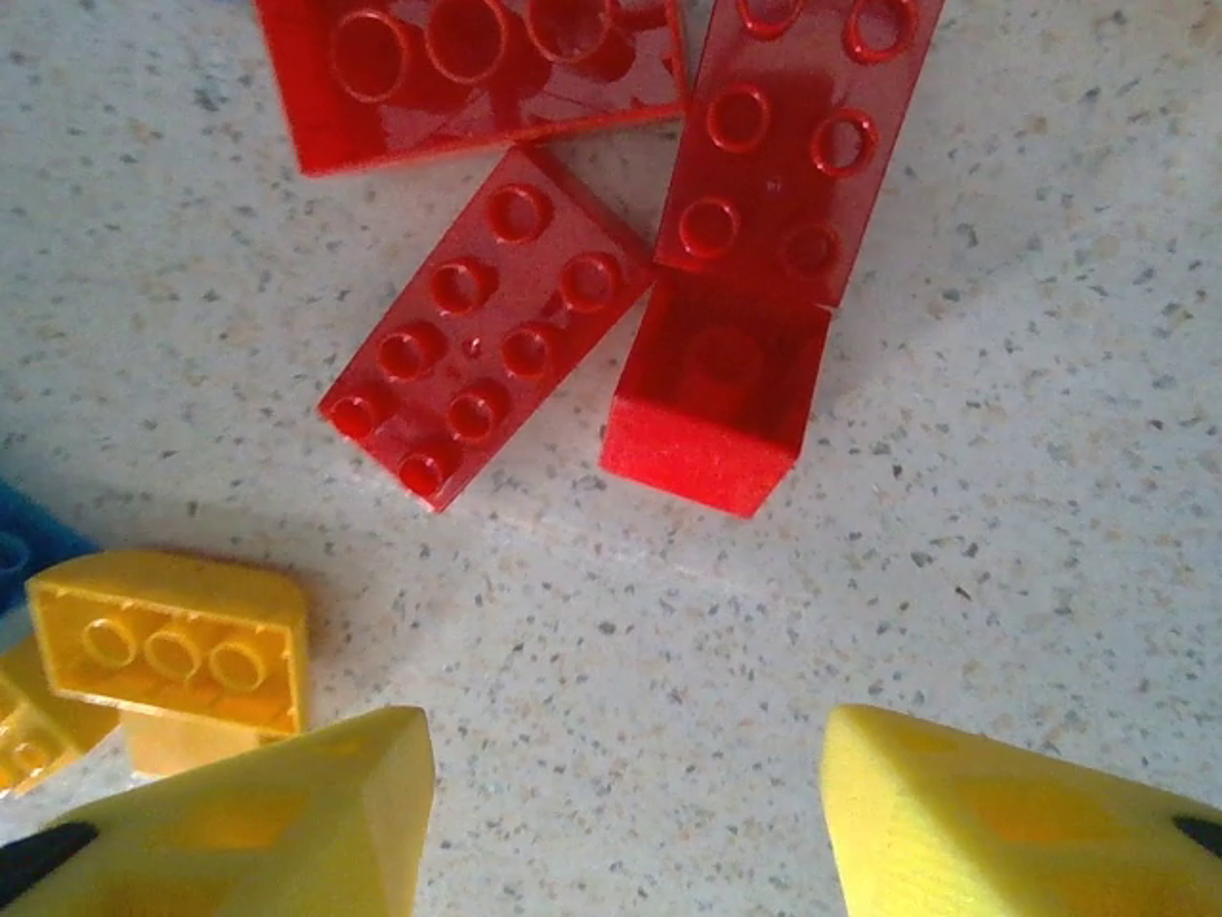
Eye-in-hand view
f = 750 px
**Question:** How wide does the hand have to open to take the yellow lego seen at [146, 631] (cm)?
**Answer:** 3.7 cm

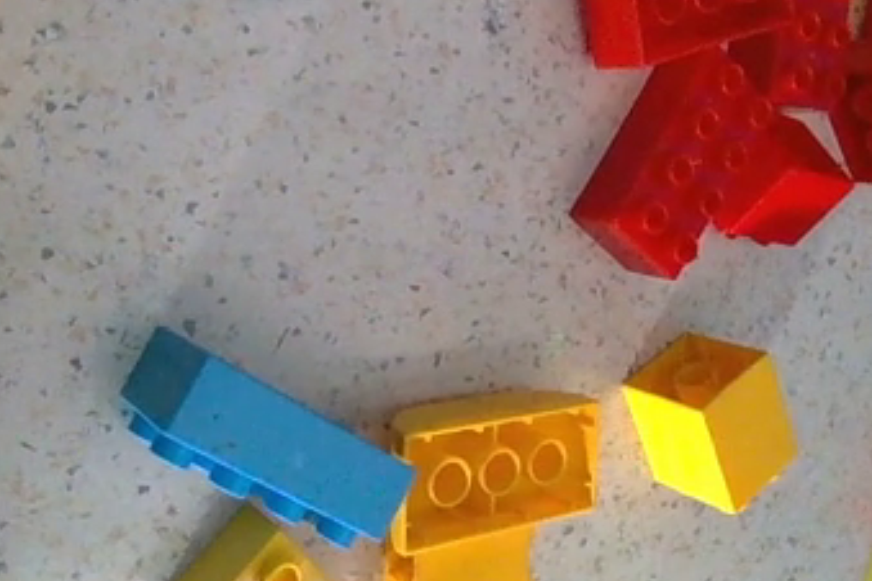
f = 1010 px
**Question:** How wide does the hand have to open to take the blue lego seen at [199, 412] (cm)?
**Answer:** 2.4 cm

